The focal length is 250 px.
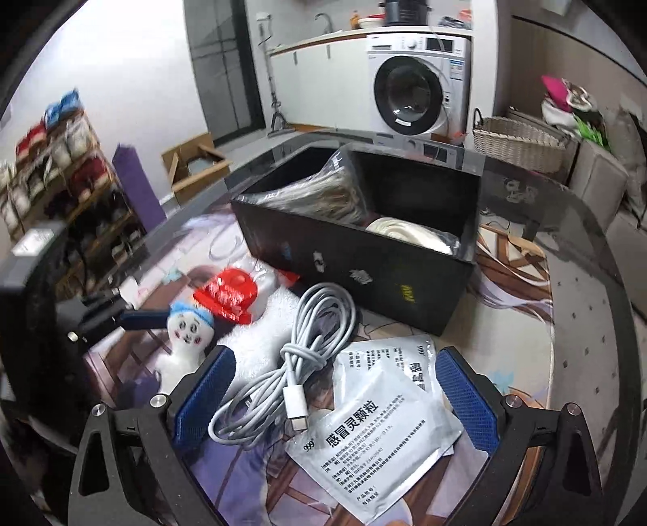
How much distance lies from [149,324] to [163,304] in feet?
0.156

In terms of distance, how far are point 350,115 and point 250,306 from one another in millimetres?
1835

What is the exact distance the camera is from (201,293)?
0.179 m

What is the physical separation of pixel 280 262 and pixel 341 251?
2.63 inches

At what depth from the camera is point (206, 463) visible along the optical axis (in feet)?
0.372

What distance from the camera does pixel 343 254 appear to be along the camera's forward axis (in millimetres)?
154

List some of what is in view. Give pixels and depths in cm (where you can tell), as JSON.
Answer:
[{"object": "cable", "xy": [299, 364]}, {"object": "washing machine", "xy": [417, 87], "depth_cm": 100.9}, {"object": "open black box", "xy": [364, 239], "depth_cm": 13.6}]

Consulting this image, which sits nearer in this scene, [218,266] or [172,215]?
[218,266]

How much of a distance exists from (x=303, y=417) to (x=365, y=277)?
93 millimetres

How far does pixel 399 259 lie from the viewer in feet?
0.436

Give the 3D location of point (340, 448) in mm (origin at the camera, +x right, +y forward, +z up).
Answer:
(3, 113, -92)

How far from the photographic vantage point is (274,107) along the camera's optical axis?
1.855 meters

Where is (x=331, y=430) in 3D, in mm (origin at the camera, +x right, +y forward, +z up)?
(-2, 120, -83)

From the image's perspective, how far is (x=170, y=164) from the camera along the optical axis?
109.8 cm

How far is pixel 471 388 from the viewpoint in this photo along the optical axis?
7.5 cm

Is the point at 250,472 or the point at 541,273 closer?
the point at 250,472

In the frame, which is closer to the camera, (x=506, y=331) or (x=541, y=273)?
(x=506, y=331)

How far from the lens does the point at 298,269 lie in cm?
19.1
